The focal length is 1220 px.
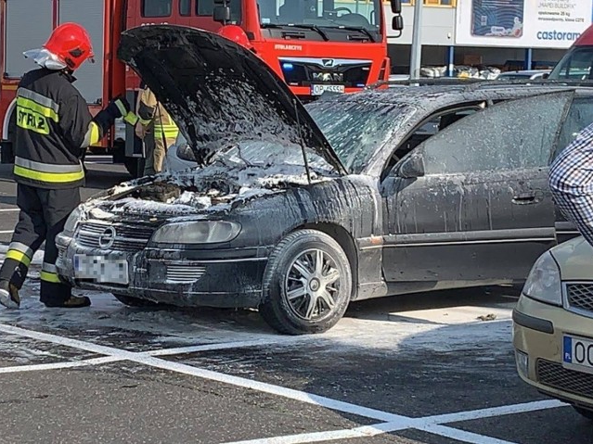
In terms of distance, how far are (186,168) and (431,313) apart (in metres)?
2.18

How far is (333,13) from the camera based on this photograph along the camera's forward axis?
48.9ft

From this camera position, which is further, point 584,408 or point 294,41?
point 294,41

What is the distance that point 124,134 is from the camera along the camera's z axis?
635 inches

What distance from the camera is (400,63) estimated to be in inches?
1753

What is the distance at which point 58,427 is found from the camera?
5172 millimetres

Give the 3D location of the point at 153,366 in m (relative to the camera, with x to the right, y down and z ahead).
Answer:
(-0.75, 0.76, 6.35)

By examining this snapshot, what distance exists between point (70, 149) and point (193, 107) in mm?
868

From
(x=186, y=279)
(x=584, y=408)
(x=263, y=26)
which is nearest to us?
(x=584, y=408)

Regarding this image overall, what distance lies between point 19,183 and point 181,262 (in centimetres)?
176

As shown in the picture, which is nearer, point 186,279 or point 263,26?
point 186,279

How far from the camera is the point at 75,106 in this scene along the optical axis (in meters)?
7.92

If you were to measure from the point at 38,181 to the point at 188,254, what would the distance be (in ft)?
5.24

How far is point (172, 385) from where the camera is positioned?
5945 millimetres

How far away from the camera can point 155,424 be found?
5.23m

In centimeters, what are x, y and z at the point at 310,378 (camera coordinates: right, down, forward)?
(7, 79, 611)

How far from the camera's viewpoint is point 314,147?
7462 mm

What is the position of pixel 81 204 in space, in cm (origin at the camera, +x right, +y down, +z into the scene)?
(-139, -11, 783)

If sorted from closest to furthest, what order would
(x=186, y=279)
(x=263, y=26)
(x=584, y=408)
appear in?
(x=584, y=408) → (x=186, y=279) → (x=263, y=26)

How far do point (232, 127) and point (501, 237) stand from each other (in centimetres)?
192

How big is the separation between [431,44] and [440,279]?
33.7 meters

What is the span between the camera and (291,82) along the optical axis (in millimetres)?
14594

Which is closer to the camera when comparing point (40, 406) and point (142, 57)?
point (40, 406)
